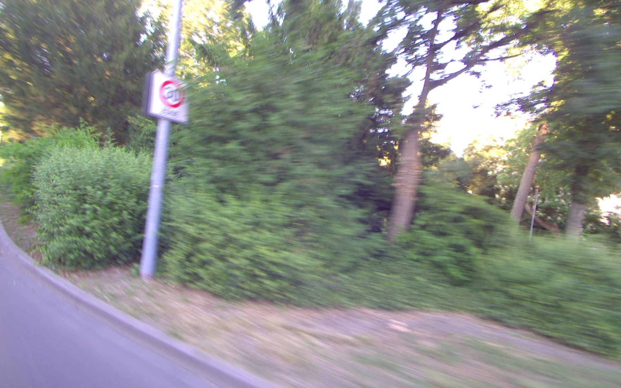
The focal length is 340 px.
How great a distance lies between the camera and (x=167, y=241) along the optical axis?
6.78 metres

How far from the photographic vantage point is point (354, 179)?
6509 mm

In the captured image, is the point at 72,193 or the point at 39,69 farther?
the point at 39,69

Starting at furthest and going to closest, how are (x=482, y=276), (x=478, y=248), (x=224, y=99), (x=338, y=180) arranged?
(x=478, y=248)
(x=482, y=276)
(x=338, y=180)
(x=224, y=99)

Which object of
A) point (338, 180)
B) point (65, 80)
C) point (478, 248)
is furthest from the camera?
point (65, 80)

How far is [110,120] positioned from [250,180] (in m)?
12.2

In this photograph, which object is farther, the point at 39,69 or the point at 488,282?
the point at 39,69

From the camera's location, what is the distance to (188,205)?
4933 millimetres

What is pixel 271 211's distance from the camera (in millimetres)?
4698

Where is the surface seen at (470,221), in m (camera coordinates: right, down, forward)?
(2.94, 0.49, 6.21)

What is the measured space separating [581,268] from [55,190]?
792cm

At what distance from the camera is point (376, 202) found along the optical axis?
22.5ft

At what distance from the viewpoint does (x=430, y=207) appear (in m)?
6.36

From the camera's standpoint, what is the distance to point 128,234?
5.27 metres

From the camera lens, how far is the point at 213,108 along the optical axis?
15.5 feet

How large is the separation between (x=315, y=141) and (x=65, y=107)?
13456 mm

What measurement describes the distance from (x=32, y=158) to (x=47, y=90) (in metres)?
6.59

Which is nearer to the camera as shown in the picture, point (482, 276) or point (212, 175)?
point (212, 175)

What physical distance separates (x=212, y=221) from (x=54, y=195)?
298cm

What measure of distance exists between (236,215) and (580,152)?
7.91m

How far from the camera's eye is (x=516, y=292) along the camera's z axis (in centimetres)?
461

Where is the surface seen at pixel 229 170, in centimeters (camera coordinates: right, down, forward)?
(-117, -33, 490)

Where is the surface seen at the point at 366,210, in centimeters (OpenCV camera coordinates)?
(104, 30, 632)
